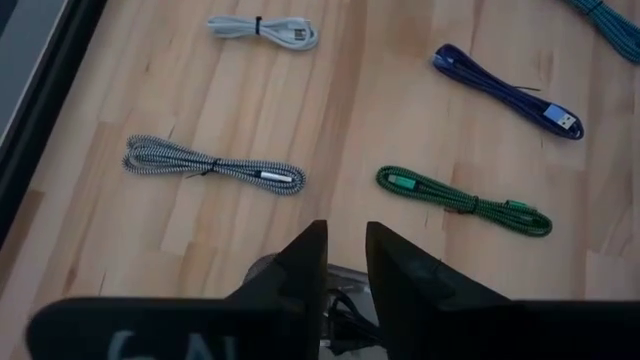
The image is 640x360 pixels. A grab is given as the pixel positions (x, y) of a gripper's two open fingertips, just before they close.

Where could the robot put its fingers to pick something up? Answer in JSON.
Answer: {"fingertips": [[457, 222], [465, 185]]}

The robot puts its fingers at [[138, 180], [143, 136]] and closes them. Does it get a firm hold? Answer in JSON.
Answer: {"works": false, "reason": "off_balance"}

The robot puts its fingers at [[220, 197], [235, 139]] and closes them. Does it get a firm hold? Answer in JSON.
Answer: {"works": true}

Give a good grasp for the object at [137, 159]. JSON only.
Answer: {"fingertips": [[210, 189], [218, 147]]}

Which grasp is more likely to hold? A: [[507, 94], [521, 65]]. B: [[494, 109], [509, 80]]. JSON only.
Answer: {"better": "B", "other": "finger_hits_object"}

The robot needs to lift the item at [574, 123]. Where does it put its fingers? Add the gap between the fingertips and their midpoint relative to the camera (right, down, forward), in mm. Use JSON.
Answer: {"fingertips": [[497, 109], [510, 82]], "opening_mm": 37, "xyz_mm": [191, -92, 337]}

